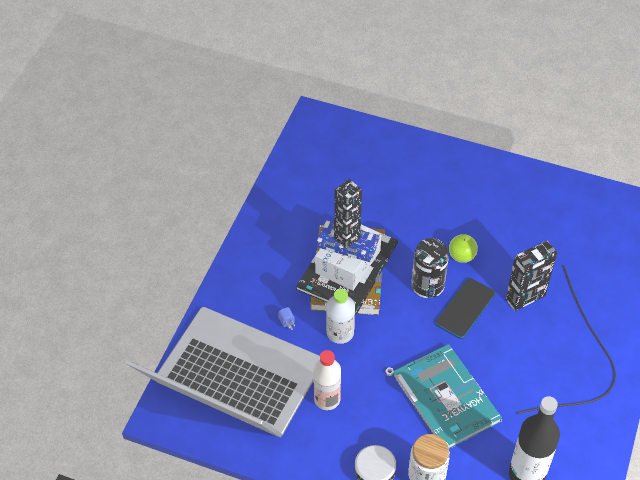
[INFO] the can @ x=375, y=464 depth estimate: 236 cm
[INFO] the point at x=549, y=77 behind the point at x=536, y=459 (depth): 207 cm
[INFO] measured depth of the bottle @ x=327, y=381: 238 cm
[INFO] lens-to-book @ x=447, y=396 distance: 247 cm
